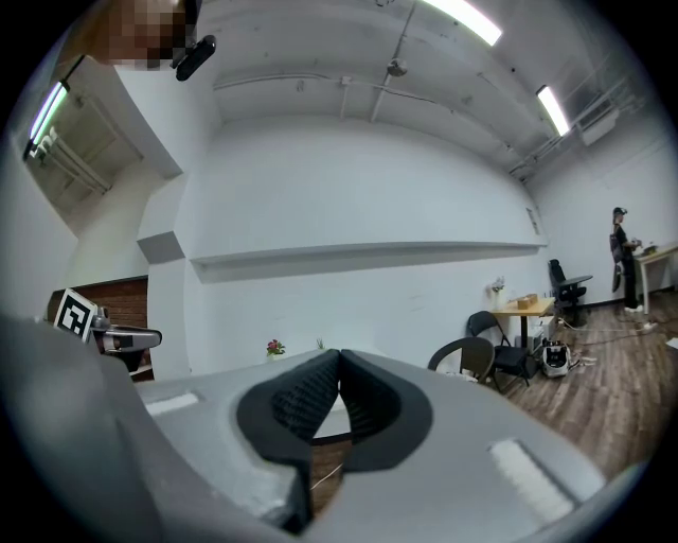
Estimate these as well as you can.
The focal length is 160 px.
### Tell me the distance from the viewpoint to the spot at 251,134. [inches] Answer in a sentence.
From the look of it, the spot at 251,134 is 46.4 inches from the camera.

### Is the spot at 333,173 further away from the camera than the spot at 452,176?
No.

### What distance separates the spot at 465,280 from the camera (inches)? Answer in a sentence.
From the viewpoint of this photo, the spot at 465,280 is 54.5 inches away.

